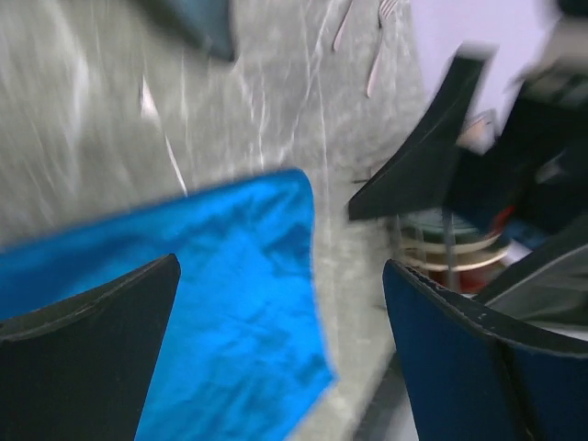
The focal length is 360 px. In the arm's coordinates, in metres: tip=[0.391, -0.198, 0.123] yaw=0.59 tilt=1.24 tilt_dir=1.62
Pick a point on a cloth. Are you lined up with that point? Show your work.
Cloth: pixel (242, 369)
Spot straight below the gripper: (127, 258)
Offset right in the picture: about 0.101 m
Offset up in the picture: about -0.092 m
Picture right, in the arm's axes = (cos(yaw), sin(yaw)) = (cos(0.59), sin(0.59)) = (0.831, 0.556)
Picture up, in the arm's axes = (-sin(yaw), cos(yaw)) = (-0.556, 0.831)
Move = offset right * picture right + offset up * picture up = 0.101 * (0.831, 0.556) + (-0.092) * (-0.556, 0.831) = (0.135, -0.020) m
Target = tip + move = (0.391, -0.198) + (0.135, -0.020) = (0.526, -0.218) m
Distance to move = sqrt(0.135^2 + (-0.020)^2) = 0.136 m
Lined up (within 0.02 m)? 0.136 >= 0.02, so no
